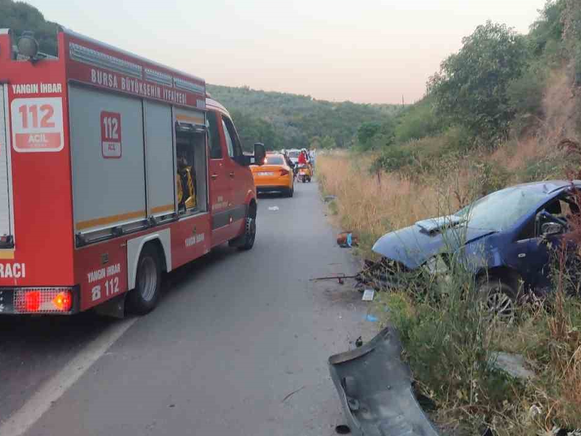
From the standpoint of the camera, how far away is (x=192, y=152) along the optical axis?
30.1ft

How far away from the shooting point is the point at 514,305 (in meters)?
5.63

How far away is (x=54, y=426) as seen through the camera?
14.4 feet

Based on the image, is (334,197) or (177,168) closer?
(177,168)

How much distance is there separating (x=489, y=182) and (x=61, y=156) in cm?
899

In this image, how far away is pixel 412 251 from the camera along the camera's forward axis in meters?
6.37

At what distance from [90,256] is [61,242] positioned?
0.37 m

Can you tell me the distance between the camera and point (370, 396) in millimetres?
4378

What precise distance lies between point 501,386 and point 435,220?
117 inches

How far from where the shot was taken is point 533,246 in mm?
5999

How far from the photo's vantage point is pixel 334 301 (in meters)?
7.67

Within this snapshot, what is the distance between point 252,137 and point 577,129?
50.6m

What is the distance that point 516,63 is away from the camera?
22972 mm

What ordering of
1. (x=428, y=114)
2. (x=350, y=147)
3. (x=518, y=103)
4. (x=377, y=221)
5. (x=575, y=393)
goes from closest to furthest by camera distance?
(x=575, y=393) < (x=377, y=221) < (x=518, y=103) < (x=428, y=114) < (x=350, y=147)

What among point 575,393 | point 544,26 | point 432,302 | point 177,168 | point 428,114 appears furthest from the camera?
point 428,114

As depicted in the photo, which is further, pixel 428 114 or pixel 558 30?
pixel 428 114

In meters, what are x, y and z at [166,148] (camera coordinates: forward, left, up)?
(7.93, 1.48, 0.83)

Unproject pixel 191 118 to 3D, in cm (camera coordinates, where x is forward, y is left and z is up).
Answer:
(886, 133, 135)

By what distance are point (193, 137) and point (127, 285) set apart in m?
2.99

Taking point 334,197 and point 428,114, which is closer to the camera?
point 334,197

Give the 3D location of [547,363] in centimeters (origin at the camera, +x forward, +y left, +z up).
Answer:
(425, -174, -99)

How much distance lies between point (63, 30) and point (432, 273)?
3.76 m

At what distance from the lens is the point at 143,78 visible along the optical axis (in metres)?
7.34
